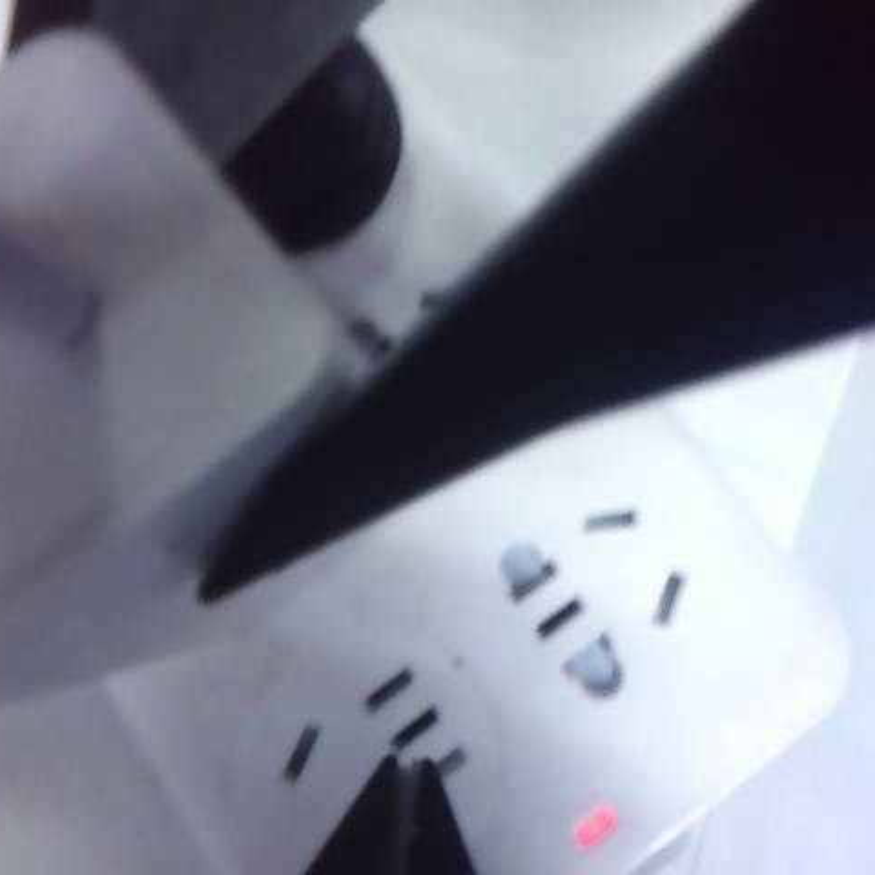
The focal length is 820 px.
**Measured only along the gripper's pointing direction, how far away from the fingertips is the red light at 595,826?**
0.026 m

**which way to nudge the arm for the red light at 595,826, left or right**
right

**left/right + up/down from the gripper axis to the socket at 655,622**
right by 0.039 m, down by 0.021 m

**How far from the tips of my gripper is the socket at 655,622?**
0.066 m

